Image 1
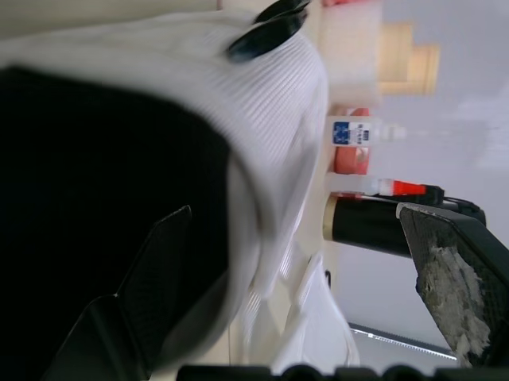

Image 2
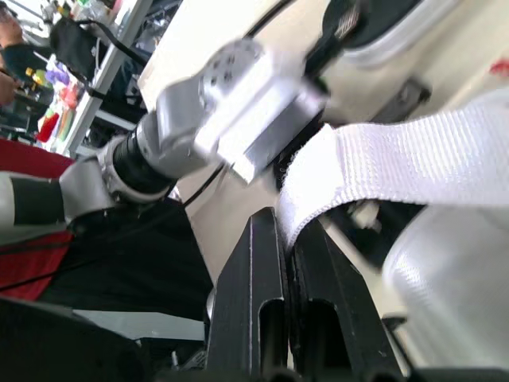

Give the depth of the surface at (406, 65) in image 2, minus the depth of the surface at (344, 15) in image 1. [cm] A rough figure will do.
-7 cm
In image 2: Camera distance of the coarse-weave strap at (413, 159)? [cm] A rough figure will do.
8 cm
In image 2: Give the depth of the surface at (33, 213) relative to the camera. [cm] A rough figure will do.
27 cm
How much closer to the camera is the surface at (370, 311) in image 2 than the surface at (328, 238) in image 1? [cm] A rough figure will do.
38 cm
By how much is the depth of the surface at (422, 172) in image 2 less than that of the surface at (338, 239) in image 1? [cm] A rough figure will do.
36 cm
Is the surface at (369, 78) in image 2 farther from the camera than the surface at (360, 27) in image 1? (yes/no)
no
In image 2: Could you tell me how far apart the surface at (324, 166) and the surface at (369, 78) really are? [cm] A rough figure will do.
18 cm
